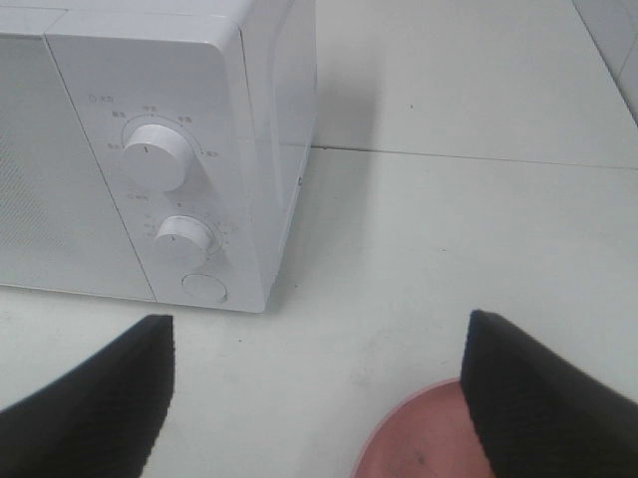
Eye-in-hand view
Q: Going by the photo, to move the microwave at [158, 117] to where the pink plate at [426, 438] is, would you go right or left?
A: right
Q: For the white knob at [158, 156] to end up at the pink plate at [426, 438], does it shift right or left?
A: right
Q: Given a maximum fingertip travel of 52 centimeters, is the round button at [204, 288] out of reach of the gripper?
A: no
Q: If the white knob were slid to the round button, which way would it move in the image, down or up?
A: down
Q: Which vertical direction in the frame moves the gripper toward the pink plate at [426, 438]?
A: down
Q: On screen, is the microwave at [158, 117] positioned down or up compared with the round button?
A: up
